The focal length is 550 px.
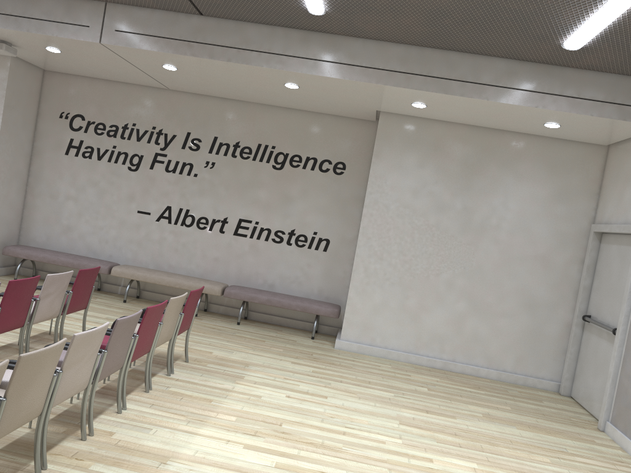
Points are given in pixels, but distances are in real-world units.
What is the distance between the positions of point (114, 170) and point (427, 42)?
566 centimetres

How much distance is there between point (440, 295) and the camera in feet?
25.8

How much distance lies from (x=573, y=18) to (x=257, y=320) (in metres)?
6.18

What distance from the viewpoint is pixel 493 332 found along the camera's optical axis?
25.6 feet

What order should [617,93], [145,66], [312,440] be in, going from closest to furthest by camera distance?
1. [312,440]
2. [617,93]
3. [145,66]

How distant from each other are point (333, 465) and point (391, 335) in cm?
385

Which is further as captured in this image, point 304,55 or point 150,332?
point 304,55

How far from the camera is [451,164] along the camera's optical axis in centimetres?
780

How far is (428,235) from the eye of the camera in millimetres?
7857

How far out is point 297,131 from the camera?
886 cm

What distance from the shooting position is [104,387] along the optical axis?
5000 mm

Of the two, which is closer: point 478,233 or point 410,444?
point 410,444

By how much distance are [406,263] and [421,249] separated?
29cm

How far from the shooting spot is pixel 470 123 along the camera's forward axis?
25.0 feet

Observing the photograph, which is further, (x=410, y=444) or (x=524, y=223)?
(x=524, y=223)

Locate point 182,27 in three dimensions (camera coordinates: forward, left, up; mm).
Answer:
(6569, 1596, 2521)

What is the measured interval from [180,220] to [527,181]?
17.9 feet

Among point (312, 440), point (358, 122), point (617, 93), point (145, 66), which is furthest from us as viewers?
point (358, 122)

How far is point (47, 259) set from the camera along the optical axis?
8.74 meters

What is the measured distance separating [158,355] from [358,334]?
300 cm

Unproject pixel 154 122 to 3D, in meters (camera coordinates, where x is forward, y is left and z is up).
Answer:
(9.09, 2.68, 1.91)

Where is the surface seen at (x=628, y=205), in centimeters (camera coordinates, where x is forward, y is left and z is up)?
(668, -383, 39)

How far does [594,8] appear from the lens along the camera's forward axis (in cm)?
461
